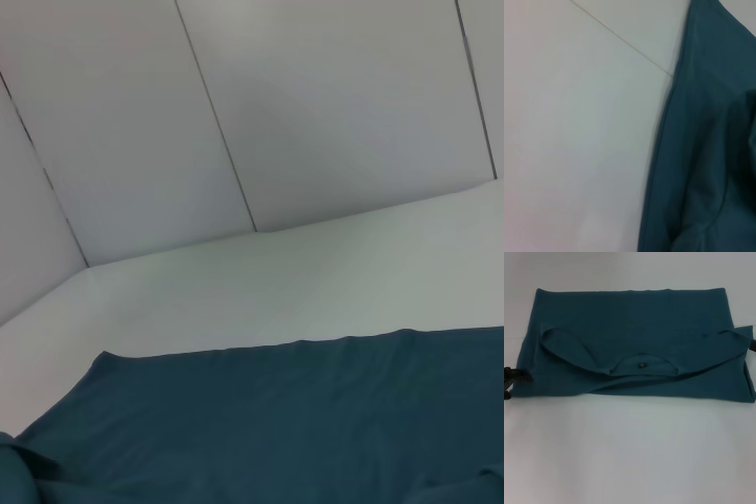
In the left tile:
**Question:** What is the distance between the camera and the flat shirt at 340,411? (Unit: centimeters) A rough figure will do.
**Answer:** 50 cm.

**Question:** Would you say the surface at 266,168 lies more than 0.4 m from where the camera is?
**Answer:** yes

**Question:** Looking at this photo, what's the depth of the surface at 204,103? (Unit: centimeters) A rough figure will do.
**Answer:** Somewhere near 102 cm.

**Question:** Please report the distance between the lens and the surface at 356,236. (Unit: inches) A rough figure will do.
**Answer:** Somewhere near 35 in.

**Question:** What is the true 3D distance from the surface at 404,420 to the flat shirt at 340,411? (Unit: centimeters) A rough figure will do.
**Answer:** Estimated: 6 cm.

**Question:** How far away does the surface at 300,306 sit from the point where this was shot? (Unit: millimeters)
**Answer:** The depth is 723 mm.

